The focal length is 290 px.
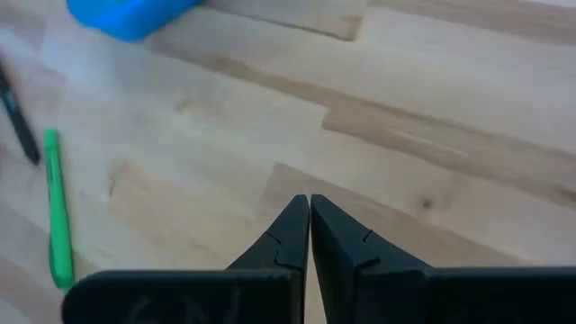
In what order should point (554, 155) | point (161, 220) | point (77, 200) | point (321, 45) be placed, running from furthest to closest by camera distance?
point (77, 200)
point (161, 220)
point (321, 45)
point (554, 155)

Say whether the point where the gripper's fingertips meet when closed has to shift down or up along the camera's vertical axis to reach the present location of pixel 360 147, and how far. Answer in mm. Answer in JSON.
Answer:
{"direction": "up", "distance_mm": 27}

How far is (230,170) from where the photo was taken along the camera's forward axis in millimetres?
202

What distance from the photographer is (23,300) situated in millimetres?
255

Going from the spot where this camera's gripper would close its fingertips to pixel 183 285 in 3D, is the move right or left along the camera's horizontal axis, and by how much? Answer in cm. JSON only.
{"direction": "left", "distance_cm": 2.3}

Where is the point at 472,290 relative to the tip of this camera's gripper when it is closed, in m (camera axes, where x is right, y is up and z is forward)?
(0.012, 0.003, -0.074)

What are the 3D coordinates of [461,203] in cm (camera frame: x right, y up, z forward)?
(9.5, -2.3, 15.8)

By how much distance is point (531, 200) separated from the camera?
0.487 ft

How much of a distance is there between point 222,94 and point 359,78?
0.310 feet

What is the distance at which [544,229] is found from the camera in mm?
146

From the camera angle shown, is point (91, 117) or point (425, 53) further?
point (91, 117)

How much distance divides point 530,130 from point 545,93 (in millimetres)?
21

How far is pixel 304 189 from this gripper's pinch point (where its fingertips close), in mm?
76

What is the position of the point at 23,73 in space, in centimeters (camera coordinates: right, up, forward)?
(-25.1, 8.3, 27.8)

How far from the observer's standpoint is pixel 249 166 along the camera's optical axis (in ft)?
0.65

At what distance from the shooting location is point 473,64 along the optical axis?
6.35 inches

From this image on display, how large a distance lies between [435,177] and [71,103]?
11.52 inches

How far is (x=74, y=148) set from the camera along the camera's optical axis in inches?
9.85

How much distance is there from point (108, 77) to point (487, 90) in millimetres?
274

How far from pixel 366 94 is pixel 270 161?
0.07 meters

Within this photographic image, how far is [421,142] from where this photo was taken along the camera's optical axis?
16.6 centimetres

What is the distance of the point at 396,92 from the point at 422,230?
3.18 inches

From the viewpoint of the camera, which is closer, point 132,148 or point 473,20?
point 473,20

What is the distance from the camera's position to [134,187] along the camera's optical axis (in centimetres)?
22.7

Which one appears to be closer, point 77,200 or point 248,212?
point 248,212

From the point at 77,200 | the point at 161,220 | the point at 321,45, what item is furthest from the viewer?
the point at 77,200

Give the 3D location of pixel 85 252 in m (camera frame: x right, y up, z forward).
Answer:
(-0.164, -0.075, 0.237)
